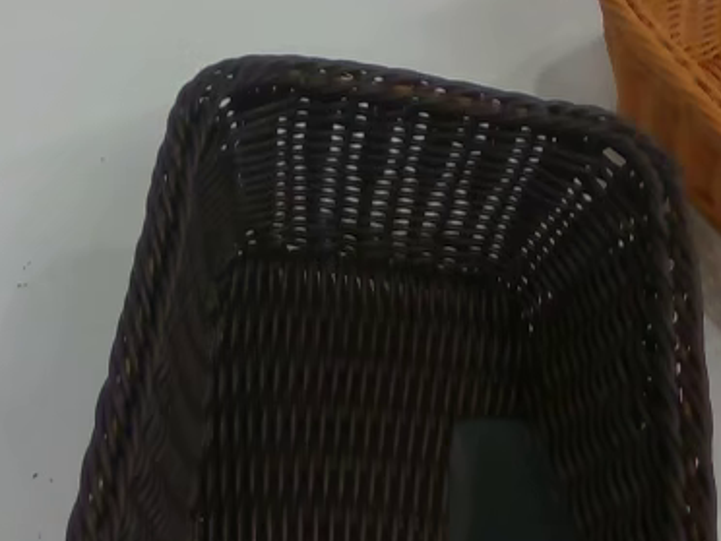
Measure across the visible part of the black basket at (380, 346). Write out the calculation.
Actual span ≈ 20.8 cm
Edge pixels: (109, 375), (706, 375)
Apparent span = 706 - 109 = 597 px
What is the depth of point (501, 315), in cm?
53.1
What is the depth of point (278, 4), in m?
0.655
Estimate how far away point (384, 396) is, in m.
0.500
